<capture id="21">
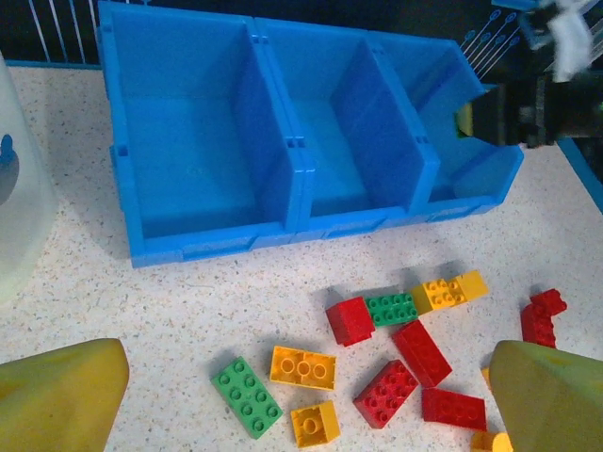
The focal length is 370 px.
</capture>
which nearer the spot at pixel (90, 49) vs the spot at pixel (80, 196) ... spot at pixel (80, 196)
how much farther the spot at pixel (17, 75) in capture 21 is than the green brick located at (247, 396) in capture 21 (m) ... 0.08
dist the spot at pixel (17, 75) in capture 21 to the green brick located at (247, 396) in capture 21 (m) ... 0.42
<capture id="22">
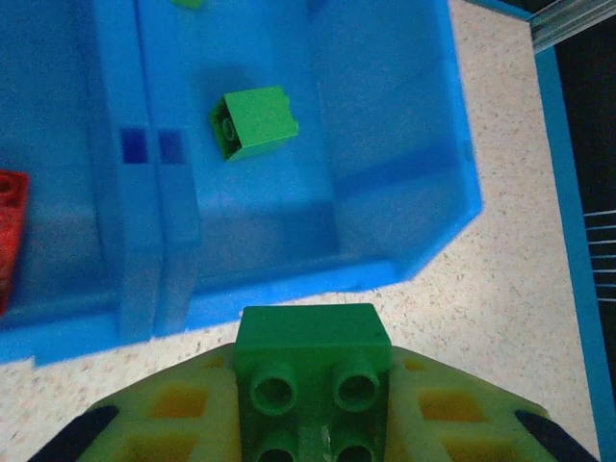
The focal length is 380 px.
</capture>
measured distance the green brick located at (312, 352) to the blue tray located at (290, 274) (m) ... 0.13
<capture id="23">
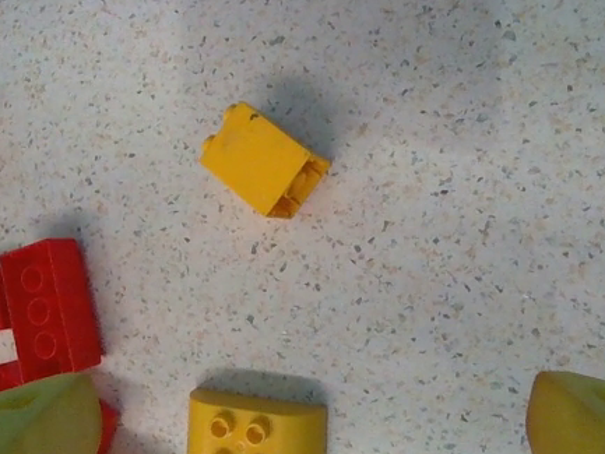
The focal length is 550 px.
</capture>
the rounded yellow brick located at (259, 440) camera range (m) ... 0.23
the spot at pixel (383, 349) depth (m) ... 0.23
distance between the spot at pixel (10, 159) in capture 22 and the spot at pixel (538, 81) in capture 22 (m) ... 0.52
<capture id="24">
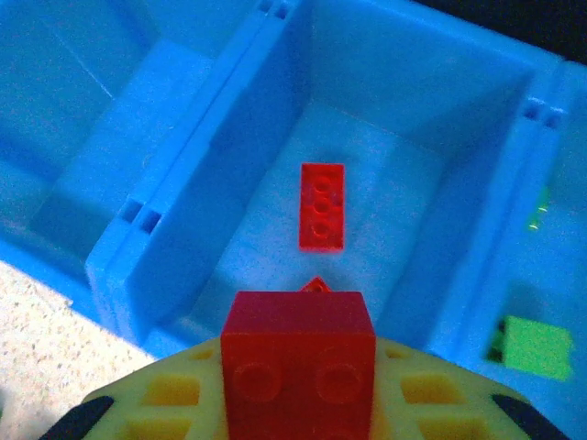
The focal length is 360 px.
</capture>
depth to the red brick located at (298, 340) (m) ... 0.07
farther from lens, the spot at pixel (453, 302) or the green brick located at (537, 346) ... green brick located at (537, 346)
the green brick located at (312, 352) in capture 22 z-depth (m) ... 0.07
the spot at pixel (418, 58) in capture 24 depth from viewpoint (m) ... 0.21
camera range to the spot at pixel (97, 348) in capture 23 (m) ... 0.27
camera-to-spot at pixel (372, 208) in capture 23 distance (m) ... 0.23
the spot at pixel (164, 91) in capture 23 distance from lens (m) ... 0.27
